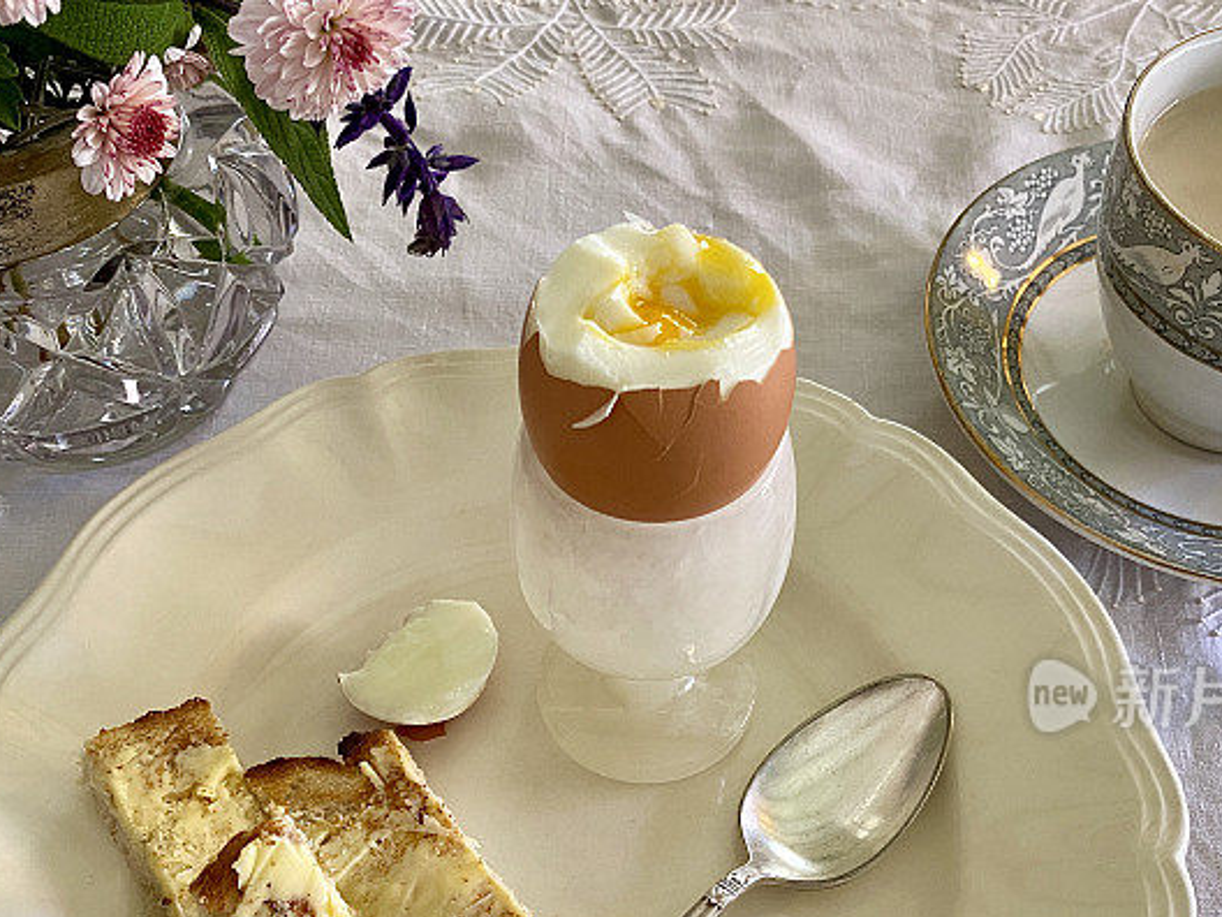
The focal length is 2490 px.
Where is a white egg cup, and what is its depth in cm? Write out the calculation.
Location: (649, 619)
Opposite edges: (630, 781), (663, 522)
Size in pixels = sqrt((663 - 630)**2 + (781 - 522)**2) = 261 px
Physical size ~ 4.5 cm
Distance = focal length * physical size / size in pixels = 2490 * 4.5 / 261 = 42.9 cm
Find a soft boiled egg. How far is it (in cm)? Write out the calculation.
Location: (656, 371)
Opposite edges: (653, 519), (658, 228)
Size in pixels = sqrt((658 - 653)**2 + (519 - 228)**2) = 291 px
Physical size ~ 4.6 cm
Distance = focal length * physical size / size in pixels = 2490 * 4.6 / 291 = 39.4 cm
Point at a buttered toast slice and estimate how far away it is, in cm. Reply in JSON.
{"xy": [181, 844], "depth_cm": 41.6}
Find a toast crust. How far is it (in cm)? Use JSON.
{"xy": [475, 911], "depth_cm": 41.4}
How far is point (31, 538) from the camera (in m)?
0.48
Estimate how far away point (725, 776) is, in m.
0.45
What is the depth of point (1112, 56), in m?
0.56
